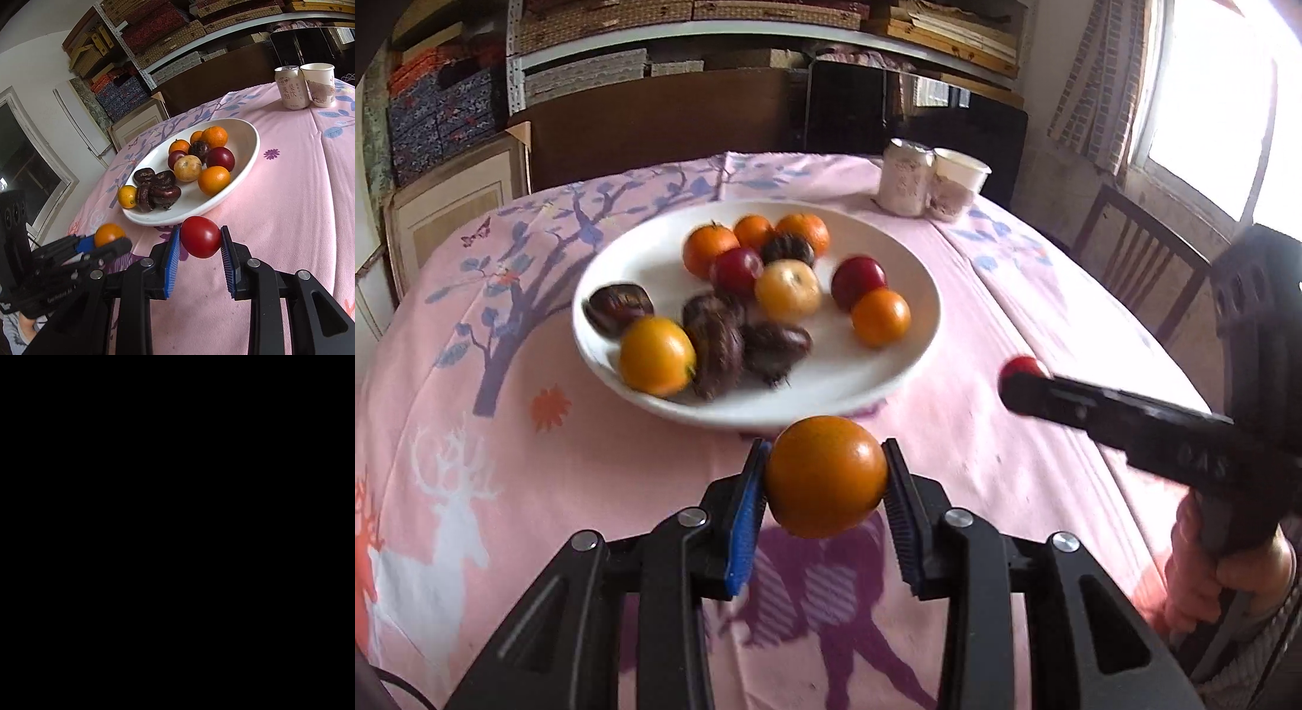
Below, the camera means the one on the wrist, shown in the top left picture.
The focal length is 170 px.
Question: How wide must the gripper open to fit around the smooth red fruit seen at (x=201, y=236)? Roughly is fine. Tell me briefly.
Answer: The estimated width of the smooth red fruit seen at (x=201, y=236) is 31 mm.

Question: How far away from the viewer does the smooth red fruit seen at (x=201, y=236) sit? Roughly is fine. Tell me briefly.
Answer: The smooth red fruit seen at (x=201, y=236) sits 109 mm from the camera.

